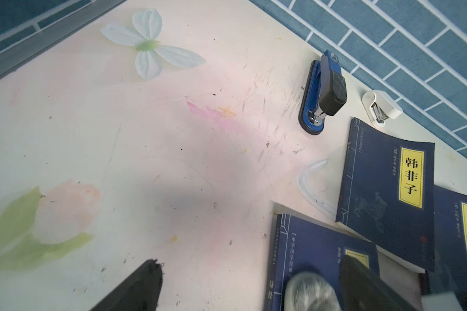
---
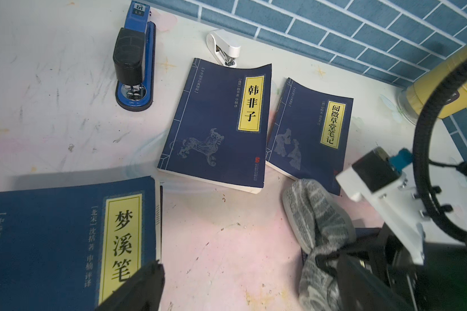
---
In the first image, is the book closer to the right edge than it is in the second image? yes
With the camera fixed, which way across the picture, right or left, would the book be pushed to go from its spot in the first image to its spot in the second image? left
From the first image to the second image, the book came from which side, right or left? right
